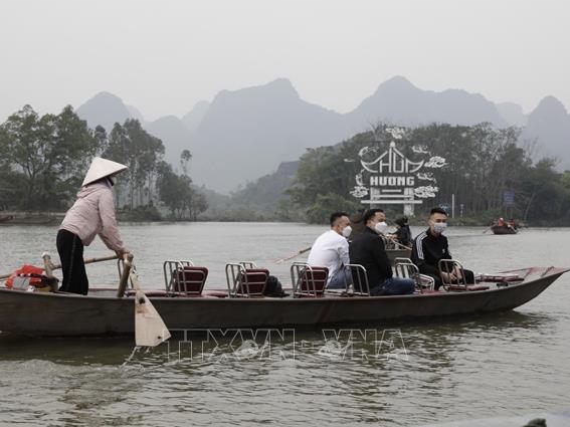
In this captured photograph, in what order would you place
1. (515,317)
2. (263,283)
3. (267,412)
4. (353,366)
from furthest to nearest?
1. (515,317)
2. (263,283)
3. (353,366)
4. (267,412)

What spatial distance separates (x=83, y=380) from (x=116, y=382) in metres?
0.34

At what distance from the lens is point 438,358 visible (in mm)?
8765

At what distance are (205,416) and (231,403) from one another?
0.47 m

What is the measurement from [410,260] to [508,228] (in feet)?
159

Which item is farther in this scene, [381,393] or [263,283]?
[263,283]

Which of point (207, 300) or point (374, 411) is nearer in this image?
point (374, 411)

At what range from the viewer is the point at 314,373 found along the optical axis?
785cm

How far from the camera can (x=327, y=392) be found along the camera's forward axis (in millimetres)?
7029

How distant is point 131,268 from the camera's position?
8.41m

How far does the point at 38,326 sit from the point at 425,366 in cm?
464

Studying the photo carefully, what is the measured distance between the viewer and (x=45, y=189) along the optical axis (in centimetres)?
7821

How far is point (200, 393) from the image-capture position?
697 centimetres

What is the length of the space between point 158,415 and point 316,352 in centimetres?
312

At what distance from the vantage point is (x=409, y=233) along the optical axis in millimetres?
20358

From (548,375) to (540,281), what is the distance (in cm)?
451

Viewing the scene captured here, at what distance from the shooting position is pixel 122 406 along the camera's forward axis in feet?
21.3

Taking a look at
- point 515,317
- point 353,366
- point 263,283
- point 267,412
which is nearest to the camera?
point 267,412

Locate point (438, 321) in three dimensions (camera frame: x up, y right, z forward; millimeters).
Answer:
(-1681, 2404, 11131)

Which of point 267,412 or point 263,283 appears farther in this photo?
point 263,283

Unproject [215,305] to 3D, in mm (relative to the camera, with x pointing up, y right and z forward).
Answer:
(-1204, -902, 9274)

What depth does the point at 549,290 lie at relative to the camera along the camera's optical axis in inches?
668

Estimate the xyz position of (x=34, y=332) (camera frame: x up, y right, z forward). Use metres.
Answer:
(-1.44, -3.03, 8.63)
